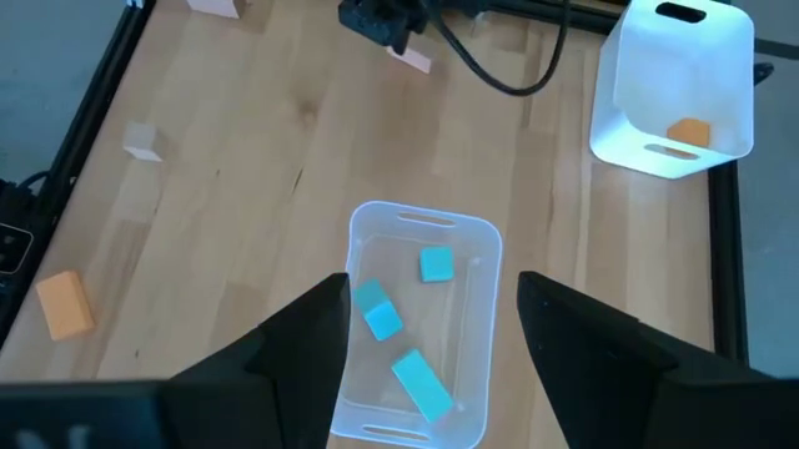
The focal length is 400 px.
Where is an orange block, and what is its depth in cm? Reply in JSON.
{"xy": [63, 294], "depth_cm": 38.8}
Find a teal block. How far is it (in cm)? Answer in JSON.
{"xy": [415, 373], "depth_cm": 37.2}
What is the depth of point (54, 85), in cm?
131.8
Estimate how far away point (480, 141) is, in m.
0.480
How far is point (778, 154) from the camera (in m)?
1.470
